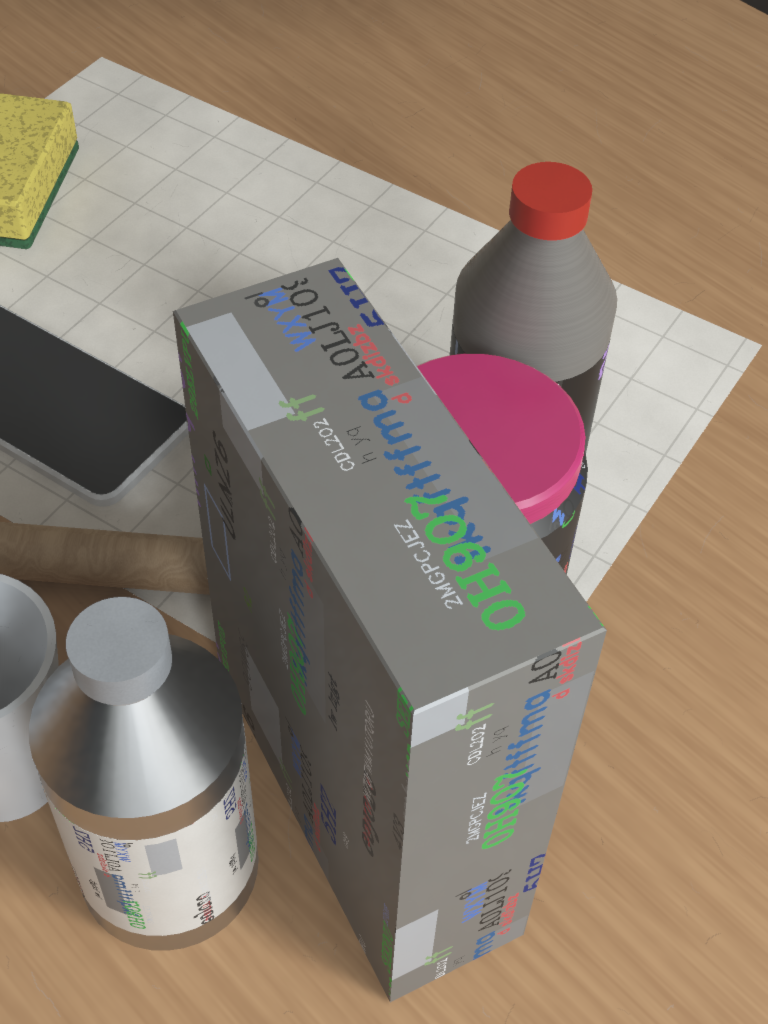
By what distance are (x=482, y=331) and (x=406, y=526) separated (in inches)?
7.39

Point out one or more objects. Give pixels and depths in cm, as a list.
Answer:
- bottle (147, 777): 42.5 cm

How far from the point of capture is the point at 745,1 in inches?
36.13

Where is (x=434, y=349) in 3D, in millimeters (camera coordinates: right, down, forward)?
(26, -84, 712)

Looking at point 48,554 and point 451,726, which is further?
point 48,554

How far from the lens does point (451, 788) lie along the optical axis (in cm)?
38.6

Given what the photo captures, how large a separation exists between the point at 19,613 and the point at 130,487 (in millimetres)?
140

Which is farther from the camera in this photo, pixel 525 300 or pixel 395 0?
pixel 395 0

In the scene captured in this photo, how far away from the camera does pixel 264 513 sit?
410 millimetres

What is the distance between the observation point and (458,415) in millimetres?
518

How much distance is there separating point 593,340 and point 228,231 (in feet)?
0.951

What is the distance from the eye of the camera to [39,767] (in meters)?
0.437

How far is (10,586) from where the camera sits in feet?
1.667

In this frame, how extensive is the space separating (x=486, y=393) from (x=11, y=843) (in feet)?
0.833

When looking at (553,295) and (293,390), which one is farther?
(553,295)

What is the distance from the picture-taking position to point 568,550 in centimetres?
54.2

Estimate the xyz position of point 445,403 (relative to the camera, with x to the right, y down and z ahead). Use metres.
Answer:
(0.023, -0.041, 0.522)

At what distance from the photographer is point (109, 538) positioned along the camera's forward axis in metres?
0.601
